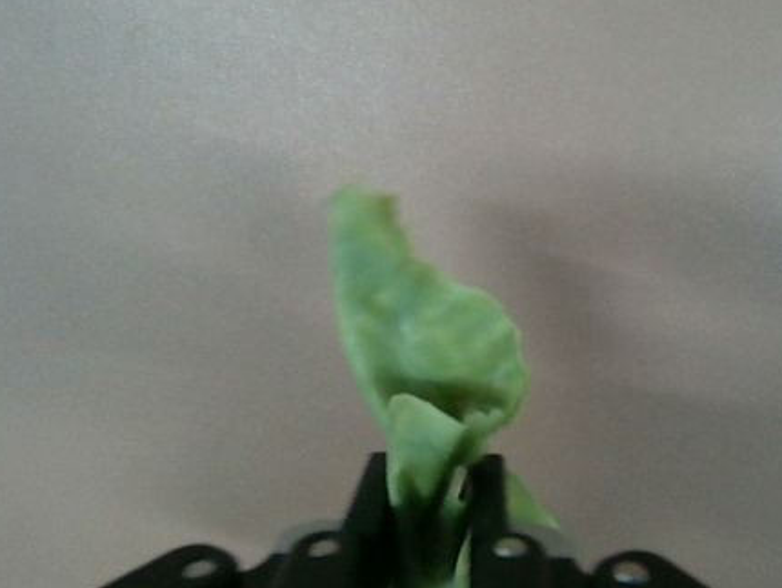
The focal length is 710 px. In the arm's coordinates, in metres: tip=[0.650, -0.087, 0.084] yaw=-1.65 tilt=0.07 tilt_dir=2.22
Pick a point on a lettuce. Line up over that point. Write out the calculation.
Lettuce: pixel (430, 343)
Where the gripper would land: (434, 516)
Error right in the image ≈ 0.000 m
Error up in the image ≈ 0.040 m
Image right, in the arm's axes = (cos(yaw), sin(yaw)) = (cos(-1.65), sin(-1.65)) = (-0.079, -0.997)
Image up, in the arm's axes = (-sin(yaw), cos(yaw)) = (0.997, -0.079)
Move = error right * image right + error up * image up = 0.000 * (-0.079, -0.997) + 0.040 * (0.997, -0.079) = (0.040, -0.003) m
Goal = tip + move = (0.650, -0.087) + (0.040, -0.003) = (0.690, -0.090) m
Length of the move = sqrt(0.040^2 + (-0.003)^2) = 0.040 m
Lined up to begin with (within 0.02 m)? 0.040 >= 0.02, so no
